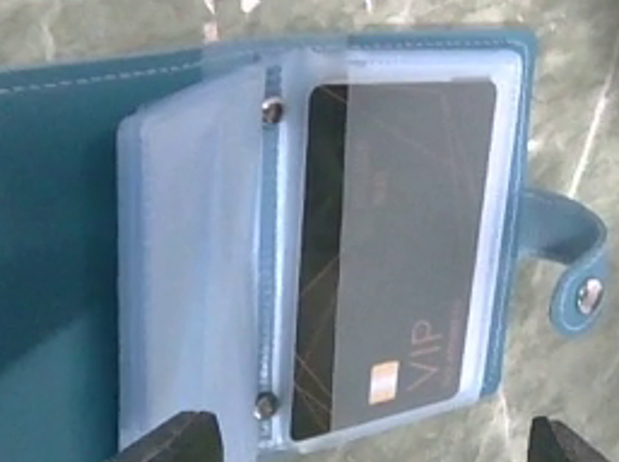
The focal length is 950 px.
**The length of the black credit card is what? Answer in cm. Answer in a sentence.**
Measured along its longest side, the black credit card is about 8.4 centimeters.

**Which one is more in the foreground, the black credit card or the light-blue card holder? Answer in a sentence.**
Looking at the black credit card and the light-blue card holder, the camera sits closer to the light-blue card holder.

